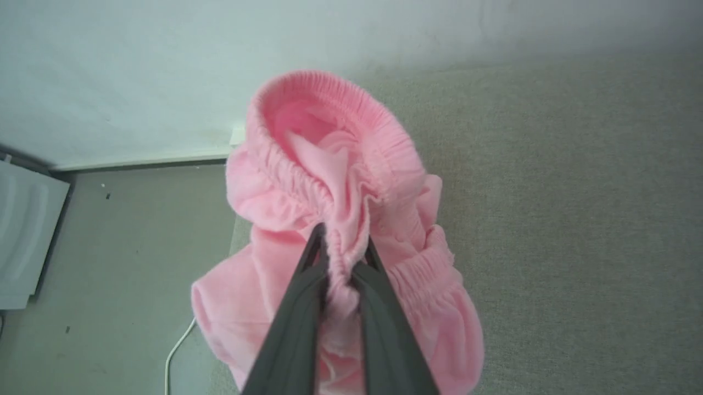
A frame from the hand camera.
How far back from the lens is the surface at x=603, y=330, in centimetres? Roughly 19 cm
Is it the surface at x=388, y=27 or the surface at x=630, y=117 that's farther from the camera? The surface at x=388, y=27
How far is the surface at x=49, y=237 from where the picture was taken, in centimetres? Roughly 90 cm
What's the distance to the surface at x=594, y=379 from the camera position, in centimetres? Roughly 18 cm
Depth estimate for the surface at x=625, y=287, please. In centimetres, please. Roughly 20 cm
